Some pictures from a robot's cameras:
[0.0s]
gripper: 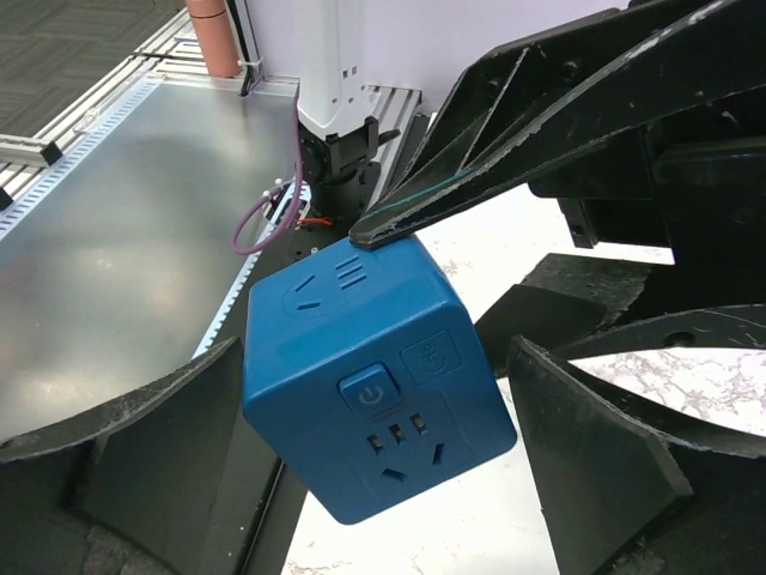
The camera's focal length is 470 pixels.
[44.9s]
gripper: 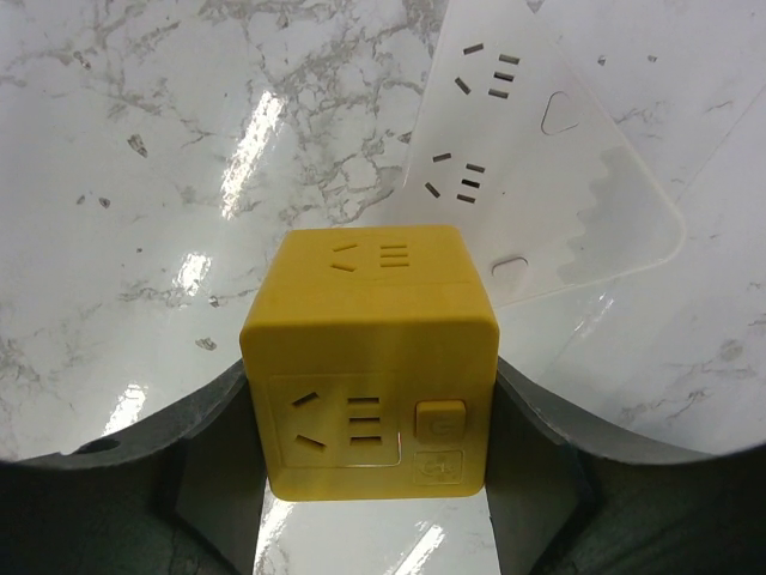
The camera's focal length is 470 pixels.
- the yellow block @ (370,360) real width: 5.9 cm
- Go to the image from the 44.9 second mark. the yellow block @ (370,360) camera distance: 10.7 cm
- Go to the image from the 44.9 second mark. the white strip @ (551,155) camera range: 18.6 cm
